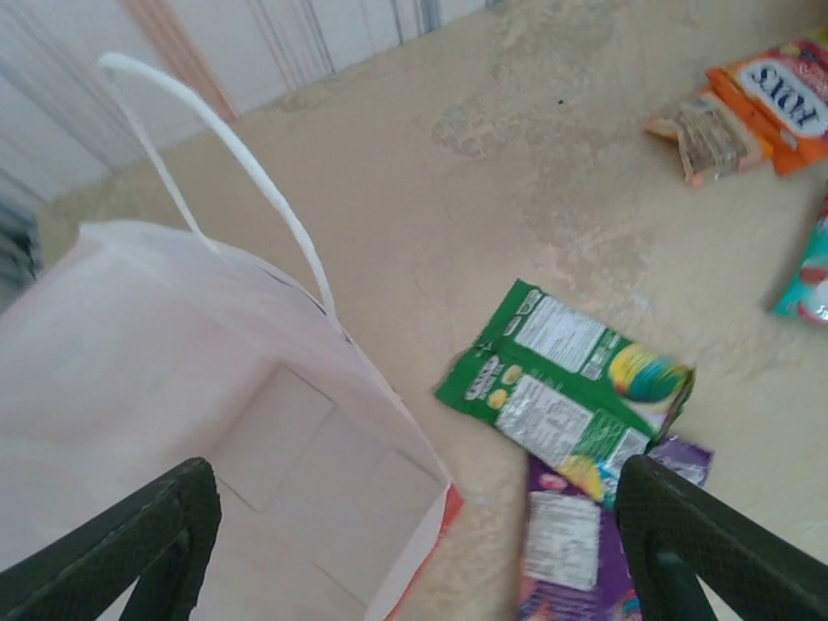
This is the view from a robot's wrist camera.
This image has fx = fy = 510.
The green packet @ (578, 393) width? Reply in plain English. Maybe 16.0cm.
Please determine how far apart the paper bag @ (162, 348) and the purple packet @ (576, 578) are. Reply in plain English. roughly 31.3cm
